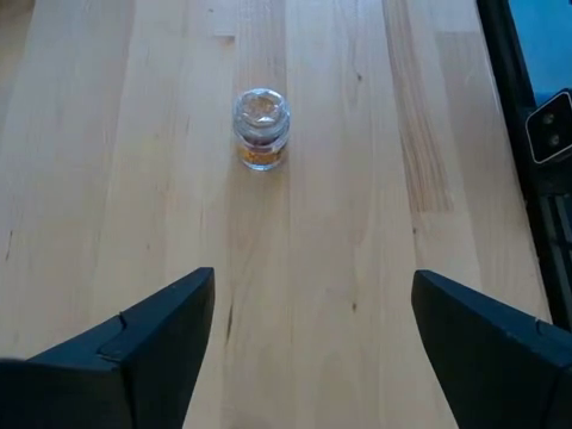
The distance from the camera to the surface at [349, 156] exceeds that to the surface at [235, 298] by 4.4cm.
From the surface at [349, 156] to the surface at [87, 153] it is 21.2cm.
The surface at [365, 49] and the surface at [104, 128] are 24.1cm apart.
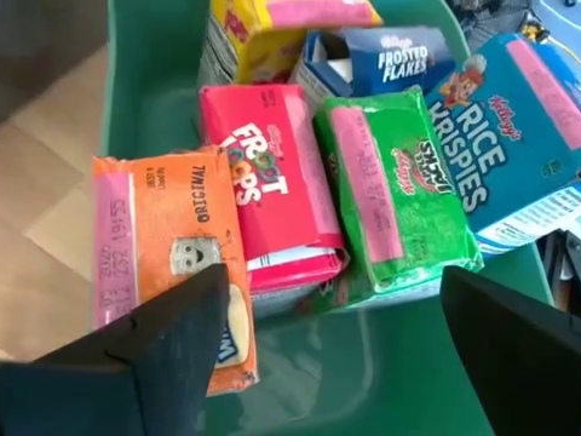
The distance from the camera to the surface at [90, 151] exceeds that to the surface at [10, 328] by 4.6cm.
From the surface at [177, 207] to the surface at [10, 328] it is 14.8cm.
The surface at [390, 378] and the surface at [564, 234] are 22.7cm apart.
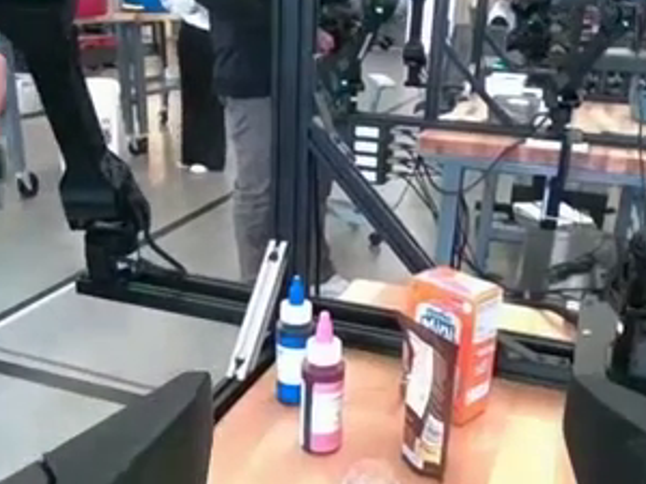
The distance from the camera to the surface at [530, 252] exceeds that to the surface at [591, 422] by 301.5cm.
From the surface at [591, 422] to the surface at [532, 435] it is 54.3cm.
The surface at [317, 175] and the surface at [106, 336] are 196.5cm apart.
